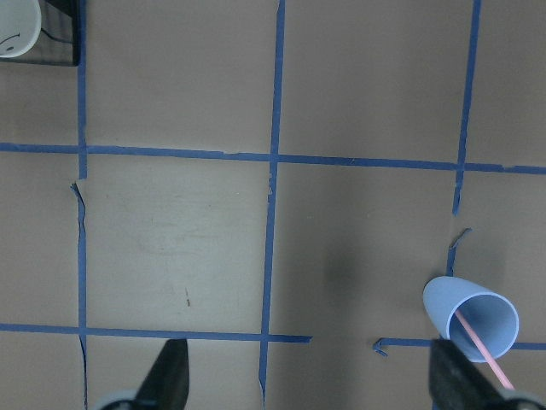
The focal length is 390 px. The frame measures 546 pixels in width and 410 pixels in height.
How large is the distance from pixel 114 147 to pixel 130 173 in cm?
3.8

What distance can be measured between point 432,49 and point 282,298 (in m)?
0.37

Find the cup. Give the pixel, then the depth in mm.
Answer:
(472, 319), 497 mm

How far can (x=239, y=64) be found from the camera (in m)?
0.49

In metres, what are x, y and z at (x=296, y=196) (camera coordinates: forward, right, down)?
(0.511, 0.026, -0.010)

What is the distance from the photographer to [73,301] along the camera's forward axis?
52.0 centimetres

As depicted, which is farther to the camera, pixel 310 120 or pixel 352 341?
pixel 352 341

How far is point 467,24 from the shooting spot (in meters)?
0.49

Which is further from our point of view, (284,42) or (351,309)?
(351,309)

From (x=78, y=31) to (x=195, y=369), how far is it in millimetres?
458

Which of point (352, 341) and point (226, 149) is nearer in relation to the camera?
point (226, 149)

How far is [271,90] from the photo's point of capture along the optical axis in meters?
0.49

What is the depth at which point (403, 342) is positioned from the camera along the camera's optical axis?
536 millimetres

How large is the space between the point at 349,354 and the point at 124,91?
1.479ft

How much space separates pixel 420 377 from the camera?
0.54 metres

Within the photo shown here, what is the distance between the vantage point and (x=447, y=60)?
0.49 meters

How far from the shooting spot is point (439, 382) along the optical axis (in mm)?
137

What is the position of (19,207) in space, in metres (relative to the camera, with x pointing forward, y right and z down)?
(0.504, -0.330, 0.005)
